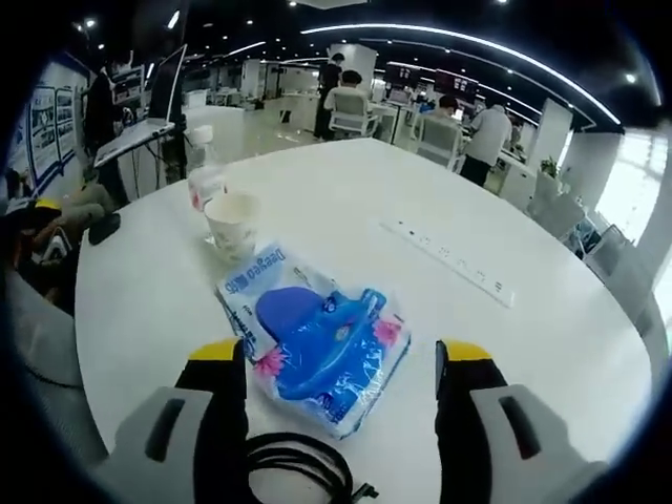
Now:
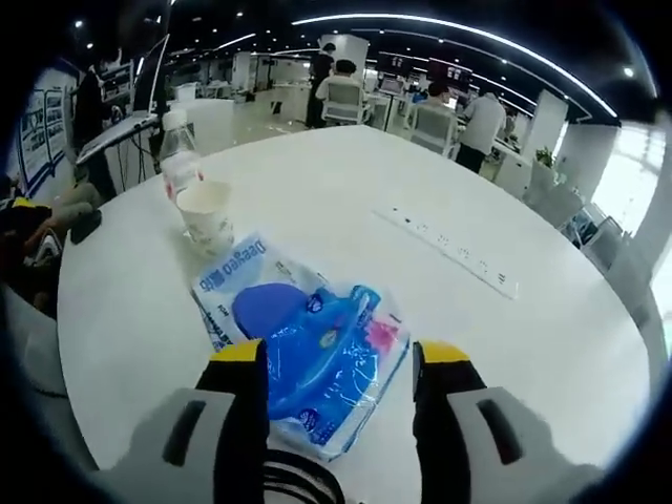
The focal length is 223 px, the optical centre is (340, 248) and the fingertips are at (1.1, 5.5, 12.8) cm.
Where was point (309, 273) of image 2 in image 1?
[324, 279]
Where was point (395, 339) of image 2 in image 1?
[398, 335]
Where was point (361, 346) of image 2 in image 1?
[370, 340]
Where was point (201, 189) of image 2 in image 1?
[226, 201]
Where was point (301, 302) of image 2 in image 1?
[318, 304]
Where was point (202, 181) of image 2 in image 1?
[226, 193]
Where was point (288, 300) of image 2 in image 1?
[305, 302]
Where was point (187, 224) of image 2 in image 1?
[214, 232]
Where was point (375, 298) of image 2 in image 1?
[382, 300]
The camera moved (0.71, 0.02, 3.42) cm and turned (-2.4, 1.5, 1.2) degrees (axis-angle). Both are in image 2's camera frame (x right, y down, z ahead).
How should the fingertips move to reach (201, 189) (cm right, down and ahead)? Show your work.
Match in image 1: (226, 201)
Lens distortion: too large to triangulate
Depth: about 21.9 cm
Right of the camera: about -16.4 cm
Down from the camera: about -6.9 cm
From the fingertips = (right, down, depth) - fingertips = (-16.4, -6.9, 21.9) - (1.1, 5.5, 12.8) = (-17.5, -12.4, 9.1) cm
Between the fingers? no
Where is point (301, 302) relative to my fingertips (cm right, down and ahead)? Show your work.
Match in image 1: (318, 304)
Lens distortion: too large to triangulate
Depth: about 21.2 cm
Right of the camera: about -3.8 cm
Down from the camera: about 5.4 cm
From the fingertips = (right, down, depth) - fingertips = (-3.8, 5.4, 21.2) - (1.1, 5.5, 12.8) = (-4.9, -0.1, 8.4) cm
Between the fingers? no
